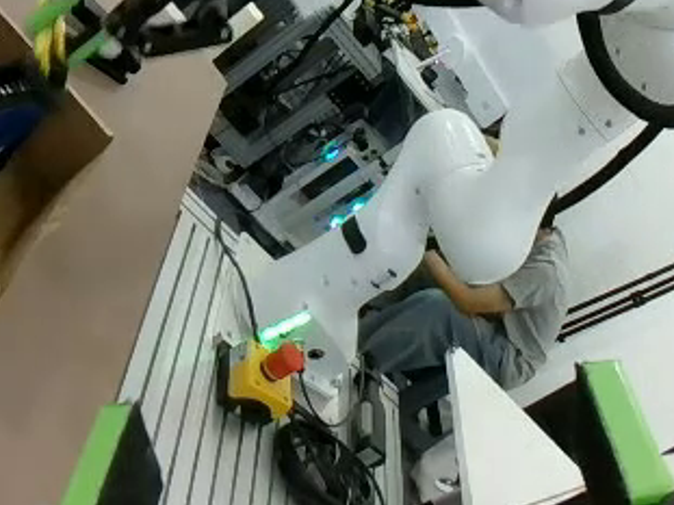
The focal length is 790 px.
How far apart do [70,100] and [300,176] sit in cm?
225.9

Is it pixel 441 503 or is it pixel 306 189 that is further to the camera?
pixel 306 189

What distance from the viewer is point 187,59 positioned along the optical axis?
102.8 centimetres

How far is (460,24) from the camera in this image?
8.381 ft

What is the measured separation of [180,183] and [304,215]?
6.792 ft

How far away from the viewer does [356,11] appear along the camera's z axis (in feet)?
8.392

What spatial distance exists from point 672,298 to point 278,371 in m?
2.438

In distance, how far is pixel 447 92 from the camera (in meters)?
2.663

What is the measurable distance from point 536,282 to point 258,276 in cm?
160.3

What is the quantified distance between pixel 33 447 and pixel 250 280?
0.615 meters

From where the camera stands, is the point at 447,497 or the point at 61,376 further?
the point at 447,497

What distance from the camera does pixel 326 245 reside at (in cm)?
103.9

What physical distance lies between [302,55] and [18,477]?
226.2cm

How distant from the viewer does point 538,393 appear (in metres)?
2.817

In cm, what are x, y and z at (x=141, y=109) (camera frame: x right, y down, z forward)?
(-22.3, -16.0, 86.5)

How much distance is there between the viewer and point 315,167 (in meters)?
2.833

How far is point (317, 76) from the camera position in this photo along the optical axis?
2655 millimetres

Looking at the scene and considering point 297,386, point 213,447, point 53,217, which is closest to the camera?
point 53,217

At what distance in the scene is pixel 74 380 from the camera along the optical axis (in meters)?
0.576

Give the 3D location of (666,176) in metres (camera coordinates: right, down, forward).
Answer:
(1.593, -0.344, 3.561)

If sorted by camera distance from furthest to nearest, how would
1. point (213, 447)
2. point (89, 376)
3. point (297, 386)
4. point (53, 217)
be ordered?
point (297, 386), point (213, 447), point (89, 376), point (53, 217)

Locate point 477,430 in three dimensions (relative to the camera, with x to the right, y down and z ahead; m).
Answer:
(0.237, 0.304, 1.299)

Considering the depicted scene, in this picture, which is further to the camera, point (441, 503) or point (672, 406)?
point (672, 406)
